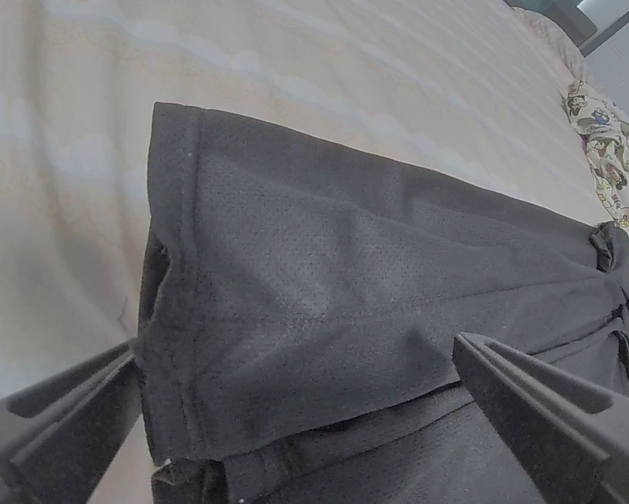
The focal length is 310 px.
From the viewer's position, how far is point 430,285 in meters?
0.150

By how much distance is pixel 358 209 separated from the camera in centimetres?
13.8

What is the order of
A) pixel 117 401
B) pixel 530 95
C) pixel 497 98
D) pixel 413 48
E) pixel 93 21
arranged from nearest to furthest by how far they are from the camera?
pixel 117 401
pixel 93 21
pixel 413 48
pixel 497 98
pixel 530 95

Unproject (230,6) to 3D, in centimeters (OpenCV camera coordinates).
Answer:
(-4.9, -13.9, 13.8)

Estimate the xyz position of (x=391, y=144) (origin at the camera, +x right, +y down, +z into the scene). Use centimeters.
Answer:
(4.4, -6.0, 16.5)

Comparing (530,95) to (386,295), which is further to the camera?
(530,95)

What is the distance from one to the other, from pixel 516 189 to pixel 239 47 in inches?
9.43

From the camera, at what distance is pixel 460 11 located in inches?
15.31

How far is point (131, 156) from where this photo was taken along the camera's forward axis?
93 millimetres

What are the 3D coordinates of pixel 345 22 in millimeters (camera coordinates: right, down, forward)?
(24, -170, 190)

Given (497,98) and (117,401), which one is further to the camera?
(497,98)

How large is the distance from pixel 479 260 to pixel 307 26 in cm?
18.5

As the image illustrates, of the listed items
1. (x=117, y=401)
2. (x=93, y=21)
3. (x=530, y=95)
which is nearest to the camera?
(x=117, y=401)

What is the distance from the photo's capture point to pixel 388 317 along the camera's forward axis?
133 mm

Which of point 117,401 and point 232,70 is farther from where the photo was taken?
point 232,70

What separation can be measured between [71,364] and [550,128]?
1.860ft

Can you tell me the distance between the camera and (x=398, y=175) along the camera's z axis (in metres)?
0.159

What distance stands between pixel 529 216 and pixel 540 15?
4.528 feet

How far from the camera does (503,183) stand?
22.2 cm

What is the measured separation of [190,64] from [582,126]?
739 millimetres

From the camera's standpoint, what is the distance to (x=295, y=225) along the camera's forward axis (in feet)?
0.395

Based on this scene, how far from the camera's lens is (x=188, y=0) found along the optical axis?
12.5cm

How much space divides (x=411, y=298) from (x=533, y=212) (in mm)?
178
